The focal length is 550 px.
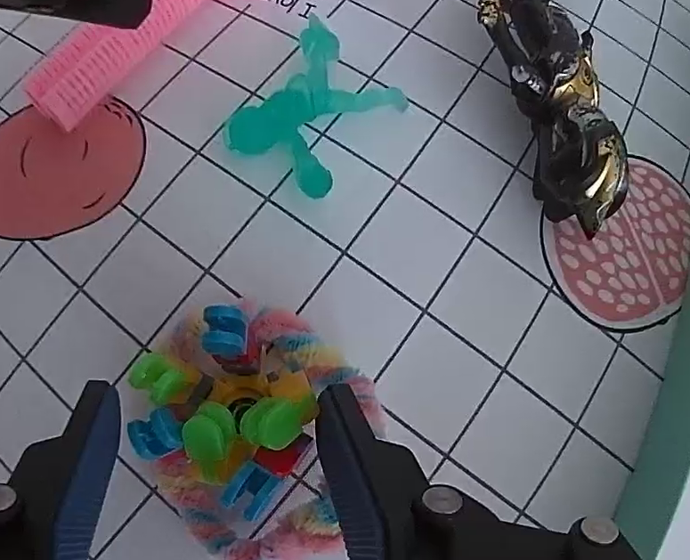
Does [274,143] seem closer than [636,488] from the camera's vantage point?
No

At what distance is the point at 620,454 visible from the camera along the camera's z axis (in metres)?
0.15

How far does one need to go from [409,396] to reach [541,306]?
0.05 metres

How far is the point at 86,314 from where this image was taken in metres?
0.15

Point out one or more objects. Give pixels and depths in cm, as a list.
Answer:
- tablecloth [426,319]: 15.9 cm

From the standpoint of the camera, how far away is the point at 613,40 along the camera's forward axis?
7.76 inches

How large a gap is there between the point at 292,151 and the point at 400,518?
0.12m

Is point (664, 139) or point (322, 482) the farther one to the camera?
point (664, 139)

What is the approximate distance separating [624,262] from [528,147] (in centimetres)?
5.1

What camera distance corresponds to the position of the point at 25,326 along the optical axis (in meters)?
0.15

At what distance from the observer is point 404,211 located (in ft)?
0.55

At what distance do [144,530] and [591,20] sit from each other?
0.25 meters

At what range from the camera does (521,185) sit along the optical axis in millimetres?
173

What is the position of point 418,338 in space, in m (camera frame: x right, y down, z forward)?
(0.022, 0.017, 0.157)

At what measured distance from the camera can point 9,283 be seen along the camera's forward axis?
15.6cm

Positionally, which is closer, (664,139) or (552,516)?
(552,516)

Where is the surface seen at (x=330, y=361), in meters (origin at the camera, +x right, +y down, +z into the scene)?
(-0.003, 0.022, 0.145)

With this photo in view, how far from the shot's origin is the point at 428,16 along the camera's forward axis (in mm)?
195
